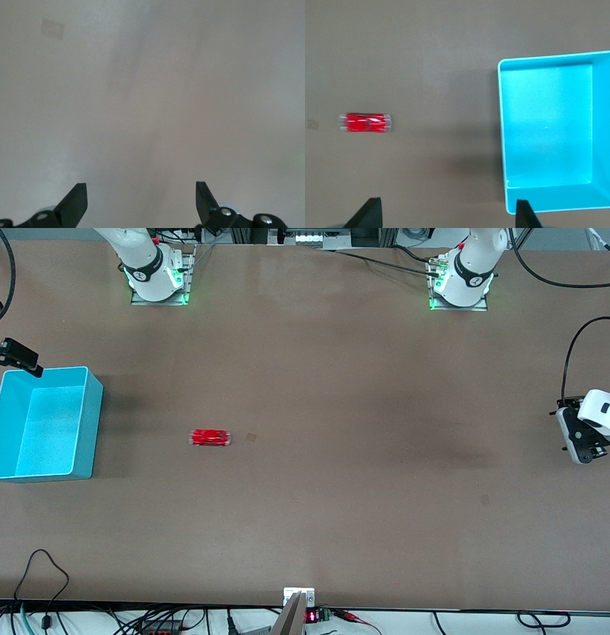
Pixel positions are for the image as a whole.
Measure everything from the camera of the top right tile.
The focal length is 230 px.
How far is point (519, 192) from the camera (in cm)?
55.6
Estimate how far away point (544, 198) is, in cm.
51.6
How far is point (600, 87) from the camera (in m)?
0.51
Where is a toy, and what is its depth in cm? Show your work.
Pixel: (365, 123)
Edge pixels: (339, 122), (391, 123)
Size in pixels = sqrt((391 - 339)**2 + (123 - 122)**2) = 52 px
Real size ~ 13.0 cm
Depth = focal length * real size / size in pixels = 230 * 13.0 / 52 = 57.5 cm
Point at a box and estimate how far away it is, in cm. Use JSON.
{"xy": [562, 131], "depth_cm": 54.9}
